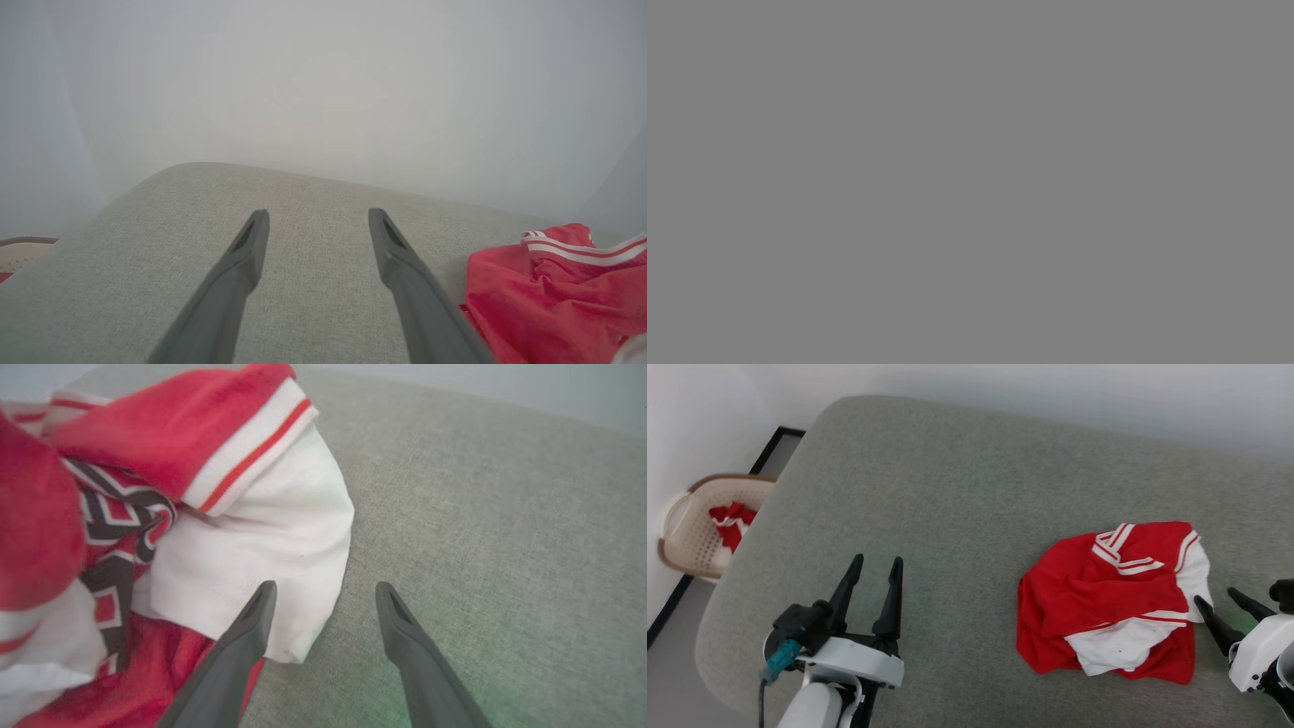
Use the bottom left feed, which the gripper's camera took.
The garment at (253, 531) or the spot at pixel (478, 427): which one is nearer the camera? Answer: The garment at (253, 531), I think.
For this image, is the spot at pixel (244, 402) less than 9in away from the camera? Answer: Yes
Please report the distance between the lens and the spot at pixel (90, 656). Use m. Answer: The camera is 0.081m from the spot at pixel (90, 656).
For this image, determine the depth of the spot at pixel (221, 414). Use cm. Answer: Depth: 9.6cm.
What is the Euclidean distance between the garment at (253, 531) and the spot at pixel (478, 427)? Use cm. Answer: roughly 18.7cm
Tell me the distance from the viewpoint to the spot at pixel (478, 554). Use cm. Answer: Somewhere near 12.8cm.
